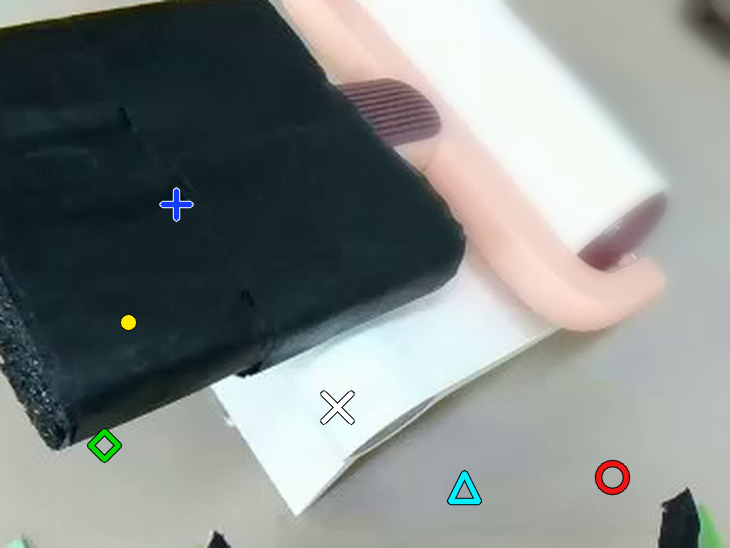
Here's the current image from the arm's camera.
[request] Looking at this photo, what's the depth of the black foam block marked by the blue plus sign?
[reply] ~12.6cm
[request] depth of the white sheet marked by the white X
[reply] ~15.4cm
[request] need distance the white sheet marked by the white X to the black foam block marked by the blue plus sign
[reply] ~5.4cm
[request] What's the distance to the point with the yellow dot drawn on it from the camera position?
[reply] ~11.1cm
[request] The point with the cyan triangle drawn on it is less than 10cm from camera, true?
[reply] no
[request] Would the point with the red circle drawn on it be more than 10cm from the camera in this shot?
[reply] yes
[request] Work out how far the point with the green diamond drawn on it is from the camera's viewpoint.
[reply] ~26.0cm
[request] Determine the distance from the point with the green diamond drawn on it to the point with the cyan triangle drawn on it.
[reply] ~12.7cm
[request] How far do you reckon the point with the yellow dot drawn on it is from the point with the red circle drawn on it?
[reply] ~16.9cm
